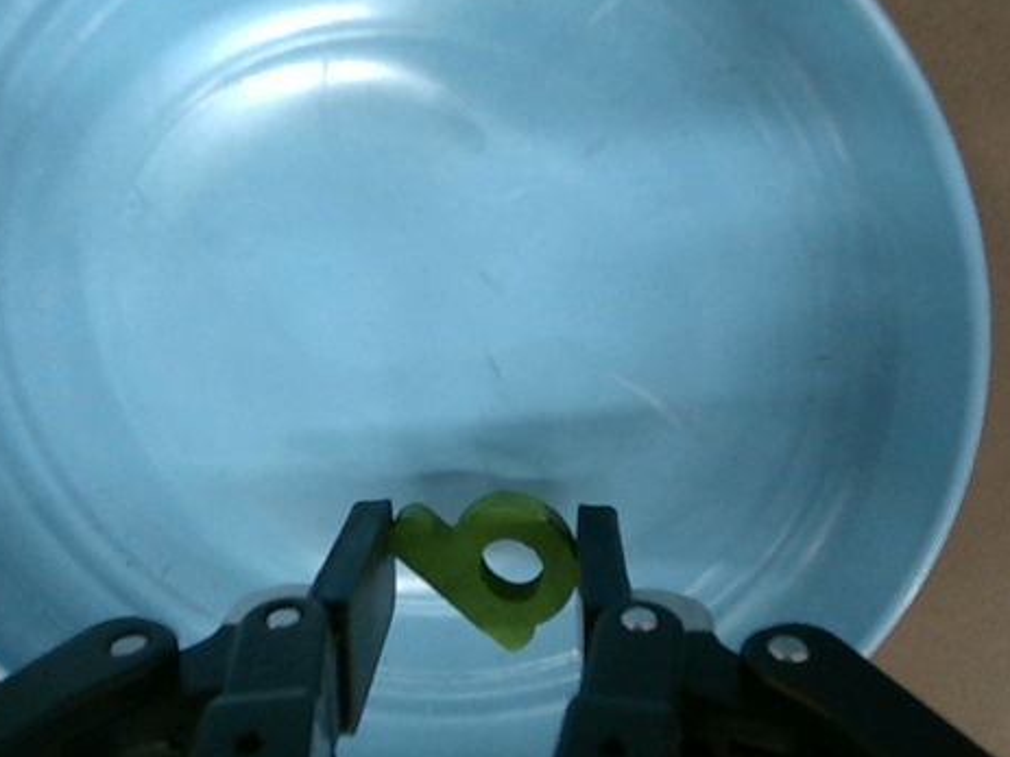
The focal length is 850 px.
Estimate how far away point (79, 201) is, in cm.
15.4
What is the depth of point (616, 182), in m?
0.149
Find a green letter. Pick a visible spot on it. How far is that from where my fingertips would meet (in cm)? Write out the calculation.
Where the fingertips would meet: pixel (481, 584), depth ≈ 16.4 cm
Green letter: pixel (485, 563), depth ≈ 15.4 cm
Ahead = object depth - fingertip depth = 15.4 - 16.4 = -1.0 cm
Right of the fingertips ≈ 0.1 cm
Down from the fingertips ≈ -0.7 cm
Straight-line distance = √(ahead² + right² + down²) = √((-1.0)² + 0.1² + (-0.7)²) = 1.2 cm
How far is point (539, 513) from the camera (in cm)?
15.0
